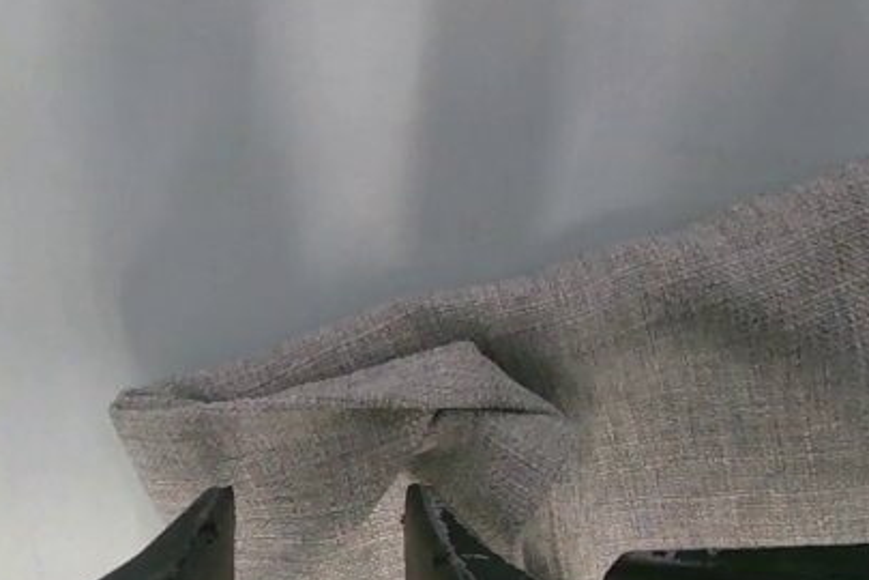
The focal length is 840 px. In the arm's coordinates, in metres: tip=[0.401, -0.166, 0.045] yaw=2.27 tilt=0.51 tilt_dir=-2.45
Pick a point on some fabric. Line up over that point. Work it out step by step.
Fabric: at (732, 379)
Going straight down, the gripper lands at: (312, 478)
Error right in the image ≈ 0.078 m
Error up in the image ≈ 0.017 m
Image right, in the arm's axes = (cos(yaw), sin(yaw)) = (cos(2.27), sin(2.27)) = (-0.644, 0.765)
Image up, in the arm's axes = (-sin(yaw), cos(yaw)) = (-0.765, -0.644)
Move = error right × image right + error up × image up = 0.078 × (-0.644, 0.765) + 0.017 × (-0.765, -0.644) = (-0.063, 0.049) m
New position = tip + move = (0.401, -0.166) + (-0.063, 0.049) = (0.338, -0.117) m
Length of the move = √((-0.063)² + 0.049²) = 0.080 m
Lined up already (within 0.02 m)? 0.080 ≥ 0.02, so no
